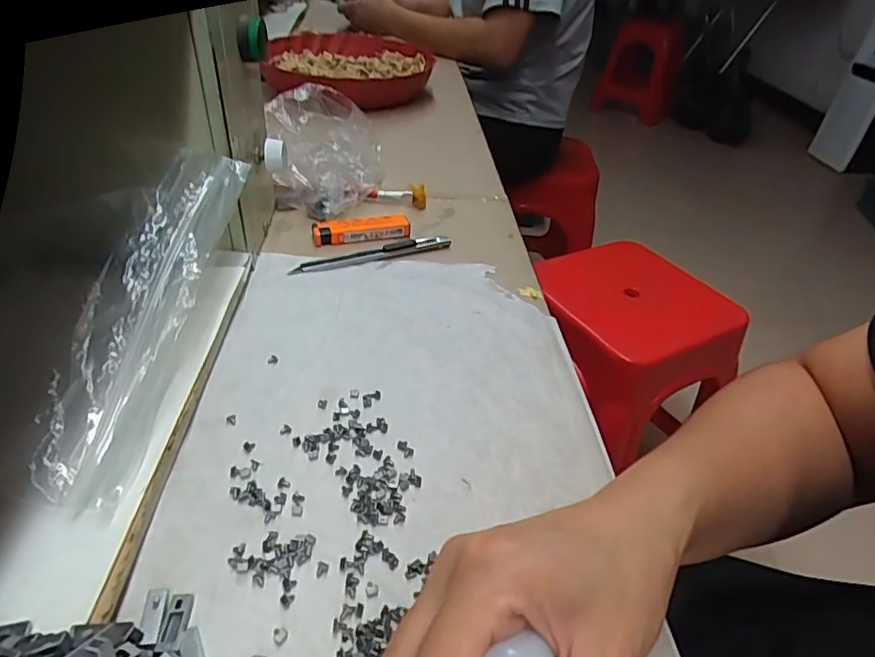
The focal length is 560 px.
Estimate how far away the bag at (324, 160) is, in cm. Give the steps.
Opposite edges: (318, 84), (318, 220)
Real size ~ 12.4 cm
Size in the image = 220 - 84 = 136 px
Depth = focal length * real size / size in the image = 560 * 12.4 / 136 = 51.1 cm
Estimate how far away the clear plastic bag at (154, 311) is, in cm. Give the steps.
Opposite edges: (197, 151), (63, 508)
Real size ~ 19.4 cm
Size in the image = sqrt((197 - 63)**2 + (508 - 151)**2) = 381 px
Depth = focal length * real size / size in the image = 560 * 19.4 / 381 = 28.5 cm
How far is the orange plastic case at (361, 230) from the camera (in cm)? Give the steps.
Opposite edges: (312, 235), (410, 224)
Real size ~ 8.3 cm
Size in the image = sqrt((410 - 312)**2 + (235 - 224)**2) = 99 px
Depth = focal length * real size / size in the image = 560 * 8.3 / 99 = 46.9 cm
